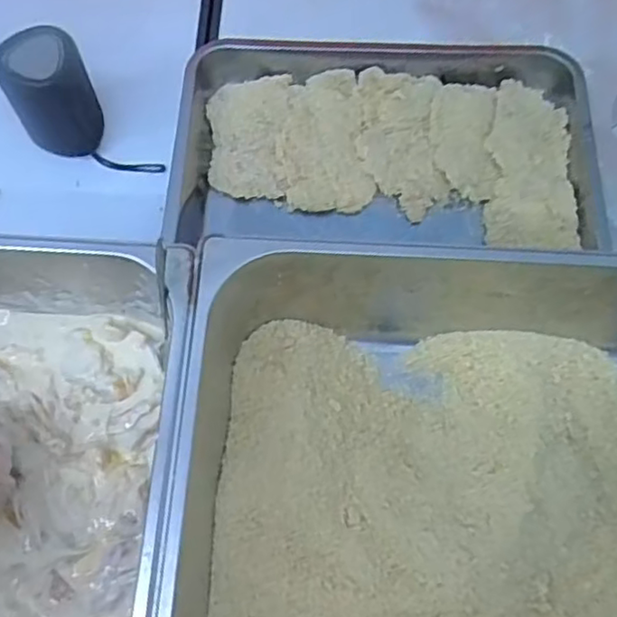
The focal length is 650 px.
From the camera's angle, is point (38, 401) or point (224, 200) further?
point (224, 200)

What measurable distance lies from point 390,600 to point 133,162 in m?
0.446

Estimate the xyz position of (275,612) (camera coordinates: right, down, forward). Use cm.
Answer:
(-2.4, 21.4, 46.0)

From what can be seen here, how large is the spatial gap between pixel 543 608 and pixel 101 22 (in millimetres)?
692

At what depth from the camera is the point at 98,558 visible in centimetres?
45.2

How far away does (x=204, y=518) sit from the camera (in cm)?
46.3

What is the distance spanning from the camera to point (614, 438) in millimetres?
522

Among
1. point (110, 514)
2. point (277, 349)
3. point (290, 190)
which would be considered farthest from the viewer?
point (290, 190)

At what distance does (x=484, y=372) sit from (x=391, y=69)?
312mm

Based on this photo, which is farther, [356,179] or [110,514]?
[356,179]

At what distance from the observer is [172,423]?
1.319 feet

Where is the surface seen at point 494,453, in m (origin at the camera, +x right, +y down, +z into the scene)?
(0.144, 0.113, 0.507)

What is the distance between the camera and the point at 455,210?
610mm

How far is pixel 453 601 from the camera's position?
46.8 centimetres

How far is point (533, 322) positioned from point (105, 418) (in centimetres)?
34.4

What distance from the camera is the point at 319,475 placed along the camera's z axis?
48.6 centimetres

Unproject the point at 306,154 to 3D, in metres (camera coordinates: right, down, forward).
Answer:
(-0.002, -0.147, 0.613)

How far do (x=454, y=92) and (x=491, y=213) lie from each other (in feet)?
0.434

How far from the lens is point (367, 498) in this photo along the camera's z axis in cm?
49.1

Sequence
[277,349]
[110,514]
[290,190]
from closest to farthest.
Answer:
[110,514] < [277,349] < [290,190]

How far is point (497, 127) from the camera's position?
2.025ft

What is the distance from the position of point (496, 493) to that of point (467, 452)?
0.122 ft

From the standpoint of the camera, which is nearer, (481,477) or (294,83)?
(481,477)
